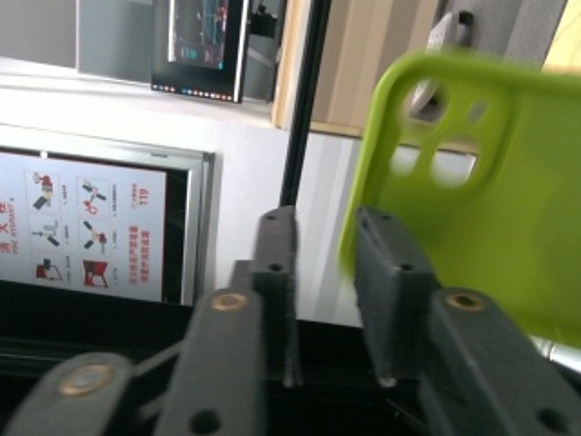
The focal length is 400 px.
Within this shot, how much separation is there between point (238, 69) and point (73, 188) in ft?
2.473

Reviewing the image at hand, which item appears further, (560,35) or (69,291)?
(69,291)

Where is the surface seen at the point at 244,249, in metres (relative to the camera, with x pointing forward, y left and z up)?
(1.350, 0.158, -0.109)

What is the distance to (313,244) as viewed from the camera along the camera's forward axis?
4.529 ft

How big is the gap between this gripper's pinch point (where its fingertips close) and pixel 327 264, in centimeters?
131.3

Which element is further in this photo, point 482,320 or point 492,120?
point 492,120

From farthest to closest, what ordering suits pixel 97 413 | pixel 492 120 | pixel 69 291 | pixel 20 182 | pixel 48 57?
pixel 48 57, pixel 20 182, pixel 69 291, pixel 492 120, pixel 97 413

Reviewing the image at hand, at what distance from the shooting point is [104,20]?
1618 millimetres

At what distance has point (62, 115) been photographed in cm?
115.3

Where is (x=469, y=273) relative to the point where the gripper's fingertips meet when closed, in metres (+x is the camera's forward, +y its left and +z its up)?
(0.004, -0.045, -0.009)

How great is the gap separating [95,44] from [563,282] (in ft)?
6.365

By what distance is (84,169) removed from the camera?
120.2 centimetres

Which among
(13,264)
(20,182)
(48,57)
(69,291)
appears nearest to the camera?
(69,291)

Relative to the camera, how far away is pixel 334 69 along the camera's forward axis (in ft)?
3.919

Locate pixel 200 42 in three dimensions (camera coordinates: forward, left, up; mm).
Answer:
(1504, 345, 673)

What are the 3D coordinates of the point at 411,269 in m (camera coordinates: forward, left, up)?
(0.076, -0.023, -0.010)

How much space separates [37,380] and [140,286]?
1.295 feet

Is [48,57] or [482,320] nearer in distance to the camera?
[482,320]

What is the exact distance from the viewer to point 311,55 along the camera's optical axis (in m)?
0.865

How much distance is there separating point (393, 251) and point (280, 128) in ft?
3.855

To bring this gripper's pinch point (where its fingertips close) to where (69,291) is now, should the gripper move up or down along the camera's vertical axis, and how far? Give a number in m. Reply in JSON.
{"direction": "down", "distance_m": 0.200}

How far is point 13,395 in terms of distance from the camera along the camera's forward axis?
3.526 feet

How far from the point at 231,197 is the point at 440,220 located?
118.9 cm

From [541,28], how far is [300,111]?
0.841 m

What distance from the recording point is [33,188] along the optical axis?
1.213m

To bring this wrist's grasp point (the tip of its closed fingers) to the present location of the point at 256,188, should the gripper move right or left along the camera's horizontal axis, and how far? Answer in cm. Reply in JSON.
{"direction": "left", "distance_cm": 11.6}

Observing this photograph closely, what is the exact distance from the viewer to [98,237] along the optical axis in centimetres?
128.4
